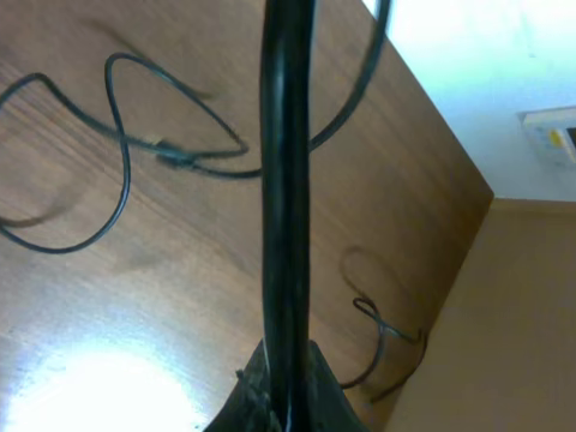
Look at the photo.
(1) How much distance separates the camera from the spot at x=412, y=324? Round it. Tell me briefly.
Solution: Along the camera's viewing axis, the spot at x=412, y=324 is 72cm out.
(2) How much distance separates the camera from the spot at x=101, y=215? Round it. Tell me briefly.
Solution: Along the camera's viewing axis, the spot at x=101, y=215 is 41cm out.
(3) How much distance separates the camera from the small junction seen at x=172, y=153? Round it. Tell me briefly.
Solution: Along the camera's viewing axis, the small junction seen at x=172, y=153 is 45cm out.
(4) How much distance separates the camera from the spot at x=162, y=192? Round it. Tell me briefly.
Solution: Along the camera's viewing axis, the spot at x=162, y=192 is 45cm out.
